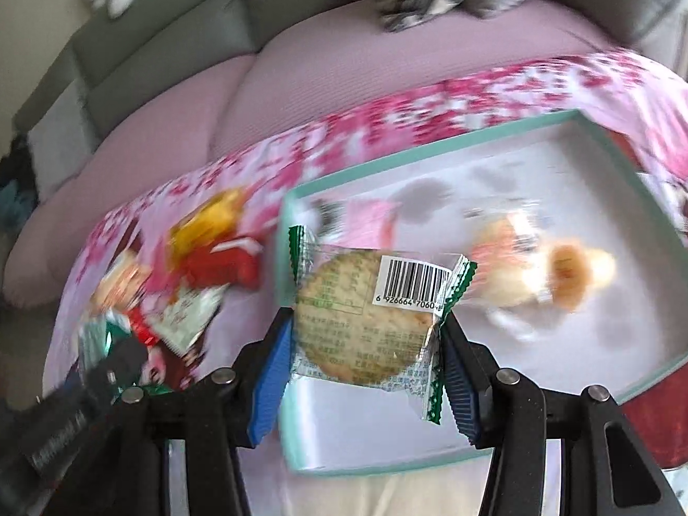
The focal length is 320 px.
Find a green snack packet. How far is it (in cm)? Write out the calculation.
Position in the image: (371, 311)
Edge pixels: (350, 383), (382, 250)
Apparent span = sqrt((382 - 350)^2 + (383 - 250)^2) = 137 px
Physical span: about 4.9 cm
Distance = focal length * physical span / apparent span = 320 * 4.9 / 137 = 11.4 cm
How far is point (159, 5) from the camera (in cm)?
69.9
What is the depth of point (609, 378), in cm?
14.2
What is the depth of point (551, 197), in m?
0.229
